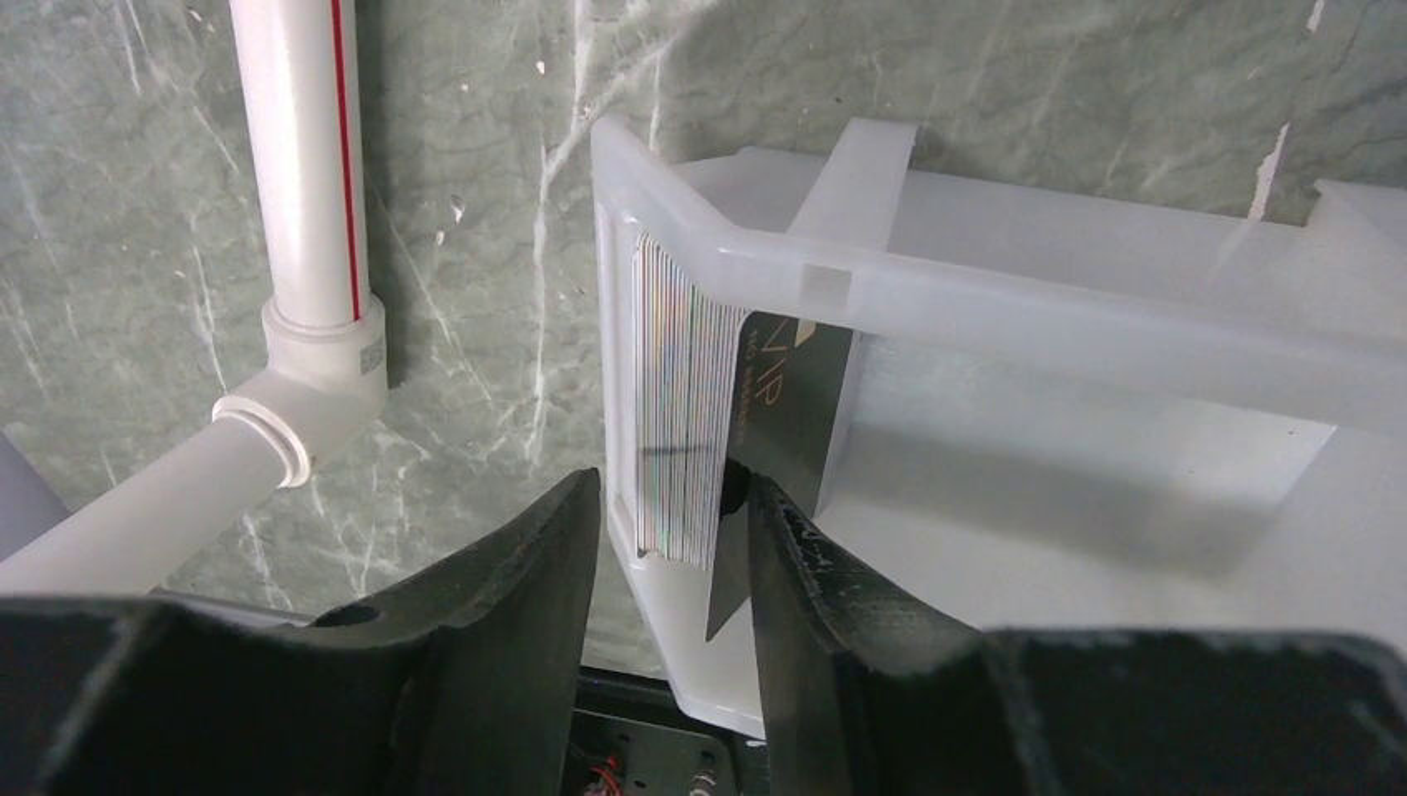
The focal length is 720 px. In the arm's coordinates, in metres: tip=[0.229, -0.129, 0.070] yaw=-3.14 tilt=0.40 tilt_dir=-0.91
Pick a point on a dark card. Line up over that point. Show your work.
Dark card: pixel (797, 398)
Spot straight below the gripper: (678, 474)
Offset right in the picture: about 0.021 m
Offset up in the picture: about 0.011 m
Picture right, in the arm's axes = (cos(yaw), sin(yaw)) = (cos(-3.14), sin(-3.14)) = (-1.000, -0.002)
Picture up, in the arm's axes = (-sin(yaw), cos(yaw)) = (0.002, -1.000)
Move = offset right * picture right + offset up * picture up = 0.021 * (-1.000, -0.002) + 0.011 * (0.002, -1.000) = (-0.021, -0.011) m
Goal = tip + move = (0.229, -0.129) + (-0.021, -0.011) = (0.208, -0.140) m
Distance to move = sqrt((-0.021)^2 + (-0.011)^2) = 0.024 m
Lined up already (within 0.02 m)? 0.024 >= 0.02, so no
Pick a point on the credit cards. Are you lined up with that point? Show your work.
Credit cards: pixel (684, 398)
Spot straight below the gripper: (678, 474)
Offset right in the picture: about 0.001 m
Offset up in the picture: about 0.020 m
Picture right, in the arm's axes = (cos(yaw), sin(yaw)) = (cos(-3.14), sin(-3.14)) = (-1.000, -0.002)
Picture up, in the arm's axes = (-sin(yaw), cos(yaw)) = (0.002, -1.000)
Move = offset right * picture right + offset up * picture up = 0.001 * (-1.000, -0.002) + 0.020 * (0.002, -1.000) = (-0.001, -0.020) m
Goal = tip + move = (0.229, -0.129) + (-0.001, -0.020) = (0.228, -0.149) m
Distance to move = sqrt((-0.001)^2 + (-0.020)^2) = 0.02002 m
Lined up (within 0.02 m)? 0.02002 >= 0.02, so no
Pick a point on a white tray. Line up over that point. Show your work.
White tray: pixel (1079, 299)
Spot straight below the gripper: (678, 474)
Offset right in the picture: about 0.059 m
Offset up in the picture: about 0.058 m
Picture right, in the arm's axes = (cos(yaw), sin(yaw)) = (cos(-3.14), sin(-3.14)) = (-1.000, -0.002)
Picture up, in the arm's axes = (-sin(yaw), cos(yaw)) = (0.002, -1.000)
Move = offset right * picture right + offset up * picture up = 0.059 * (-1.000, -0.002) + 0.058 * (0.002, -1.000) = (-0.059, -0.058) m
Goal = tip + move = (0.229, -0.129) + (-0.059, -0.058) = (0.170, -0.187) m
Distance to move = sqrt((-0.059)^2 + (-0.058)^2) = 0.083 m
Lined up already (within 0.02 m)? 0.083 >= 0.02, so no
